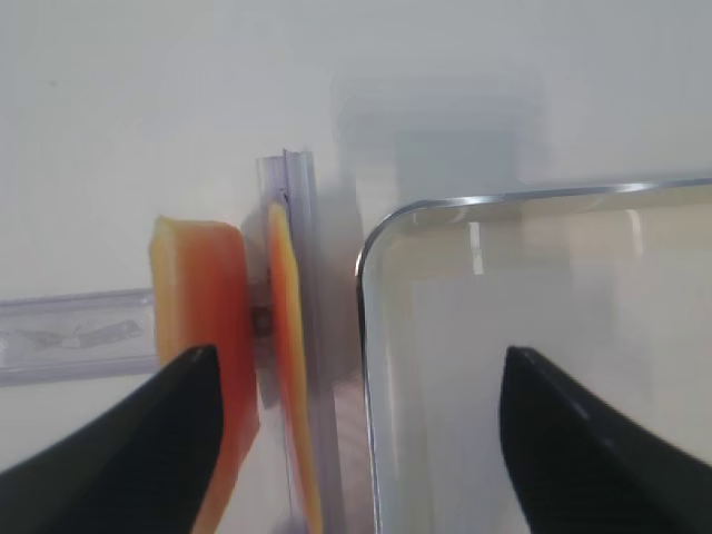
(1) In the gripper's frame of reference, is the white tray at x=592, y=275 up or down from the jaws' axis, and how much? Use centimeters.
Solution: 2.5 centimetres down
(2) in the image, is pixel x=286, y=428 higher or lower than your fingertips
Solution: lower
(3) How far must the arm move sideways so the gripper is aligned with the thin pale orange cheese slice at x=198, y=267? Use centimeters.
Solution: 4.3 centimetres left
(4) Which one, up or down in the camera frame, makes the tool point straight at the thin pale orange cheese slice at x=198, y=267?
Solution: up
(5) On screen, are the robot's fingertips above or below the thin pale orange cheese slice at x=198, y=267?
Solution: below
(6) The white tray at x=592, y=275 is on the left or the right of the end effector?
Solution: right
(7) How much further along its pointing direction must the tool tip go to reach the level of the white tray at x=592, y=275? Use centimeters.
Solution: 10.2 centimetres
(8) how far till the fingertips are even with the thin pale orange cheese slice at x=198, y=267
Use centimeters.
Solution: 3.1 centimetres
